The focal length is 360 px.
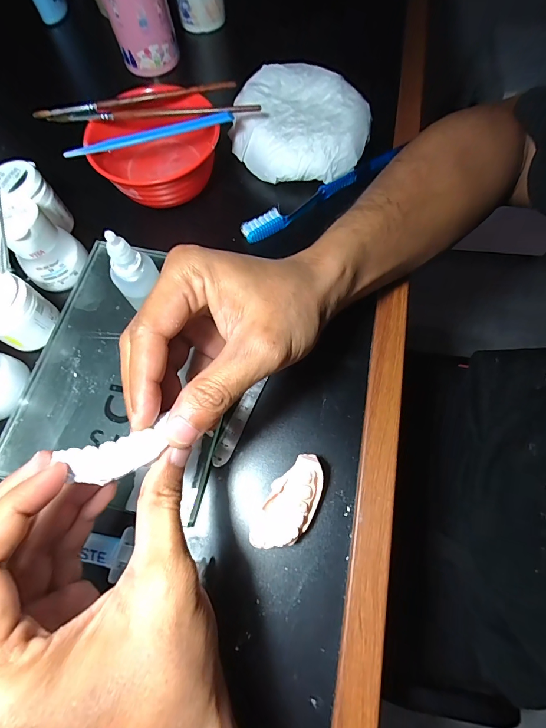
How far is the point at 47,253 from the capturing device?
0.911 ft

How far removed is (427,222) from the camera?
0.25 m

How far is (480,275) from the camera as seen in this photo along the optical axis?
3.523 ft

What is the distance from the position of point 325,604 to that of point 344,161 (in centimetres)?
34.2

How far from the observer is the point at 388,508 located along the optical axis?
234mm

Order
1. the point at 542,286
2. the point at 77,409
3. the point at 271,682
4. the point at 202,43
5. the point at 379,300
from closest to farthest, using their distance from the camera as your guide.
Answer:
the point at 271,682, the point at 77,409, the point at 379,300, the point at 202,43, the point at 542,286

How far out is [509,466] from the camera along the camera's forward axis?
35.1cm

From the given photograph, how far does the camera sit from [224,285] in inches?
7.06

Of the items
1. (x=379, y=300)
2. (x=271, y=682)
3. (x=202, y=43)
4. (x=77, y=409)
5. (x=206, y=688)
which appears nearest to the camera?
(x=206, y=688)

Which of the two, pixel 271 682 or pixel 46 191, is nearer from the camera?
pixel 271 682

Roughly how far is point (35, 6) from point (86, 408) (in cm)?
50.9

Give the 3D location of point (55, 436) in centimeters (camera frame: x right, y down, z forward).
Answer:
(-15.6, 5.2, 25.7)

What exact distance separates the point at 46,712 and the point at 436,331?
1205 millimetres

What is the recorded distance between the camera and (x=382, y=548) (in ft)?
0.74

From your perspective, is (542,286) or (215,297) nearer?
(215,297)

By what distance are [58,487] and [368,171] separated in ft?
1.12

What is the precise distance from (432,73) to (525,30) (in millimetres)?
204

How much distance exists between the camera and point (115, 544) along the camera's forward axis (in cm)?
22.6

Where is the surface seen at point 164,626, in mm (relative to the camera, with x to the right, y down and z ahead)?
(-42, 103, 140)

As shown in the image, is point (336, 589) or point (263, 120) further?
point (263, 120)

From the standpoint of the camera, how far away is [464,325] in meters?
1.13

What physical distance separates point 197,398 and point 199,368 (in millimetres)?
58

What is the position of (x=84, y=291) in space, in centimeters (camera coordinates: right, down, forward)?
(-15.8, -6.1, 30.1)
